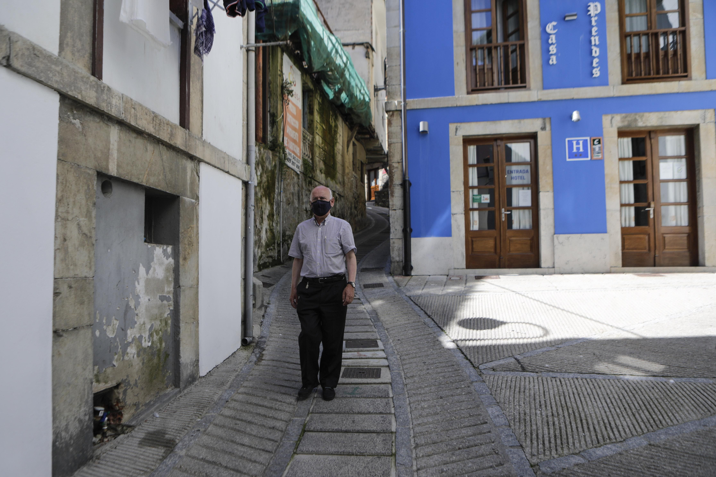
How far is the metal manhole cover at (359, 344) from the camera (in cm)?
486.7
